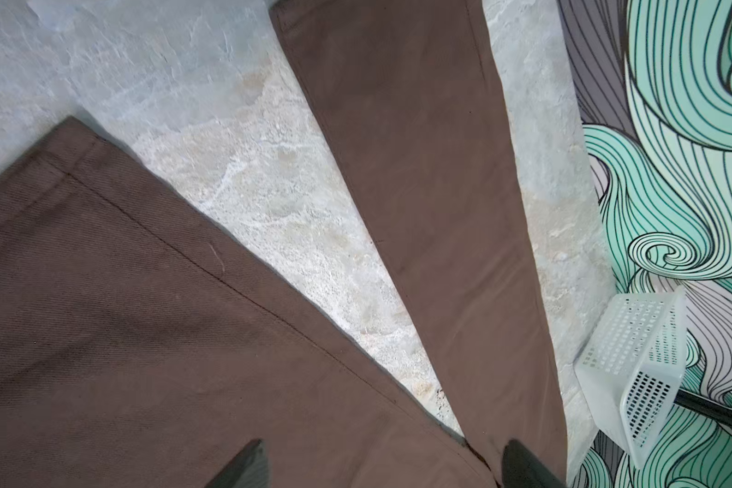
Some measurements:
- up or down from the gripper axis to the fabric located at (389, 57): Up.
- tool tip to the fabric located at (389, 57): 28.6 centimetres.
